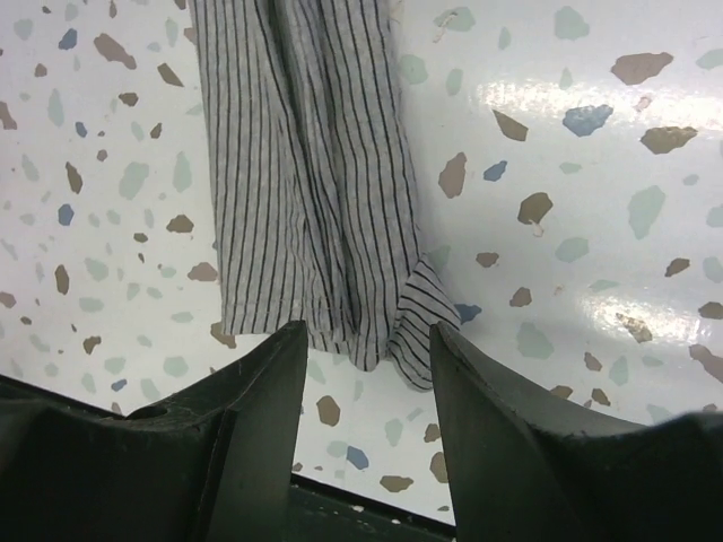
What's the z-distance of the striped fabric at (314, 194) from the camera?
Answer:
Maybe 21.8 cm.
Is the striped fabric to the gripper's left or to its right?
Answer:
Going by the photo, left.
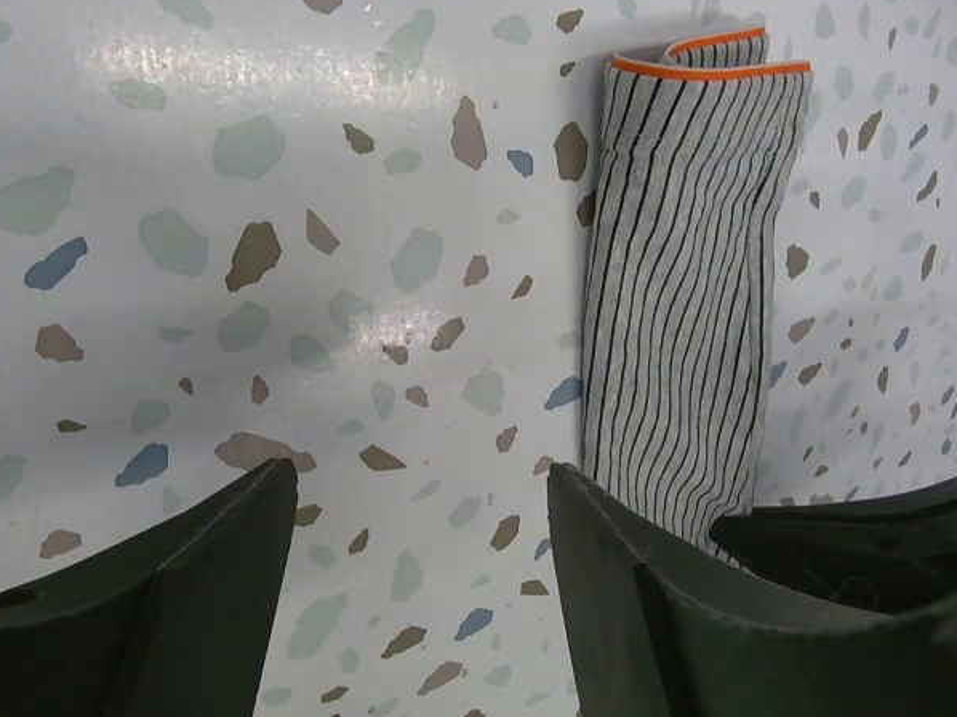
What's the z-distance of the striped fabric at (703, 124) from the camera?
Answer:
Maybe 21.6 cm.
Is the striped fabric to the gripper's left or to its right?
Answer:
Going by the photo, right.
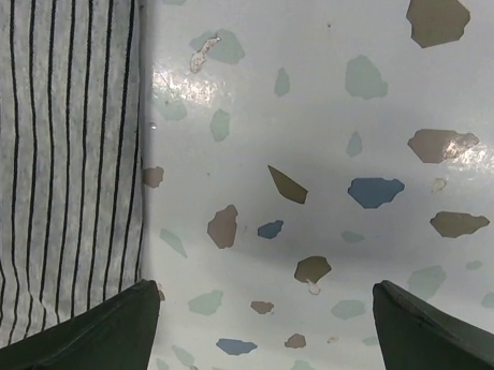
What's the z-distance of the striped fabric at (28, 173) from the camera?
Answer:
Maybe 16.7 cm.
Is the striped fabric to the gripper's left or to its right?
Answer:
Going by the photo, left.
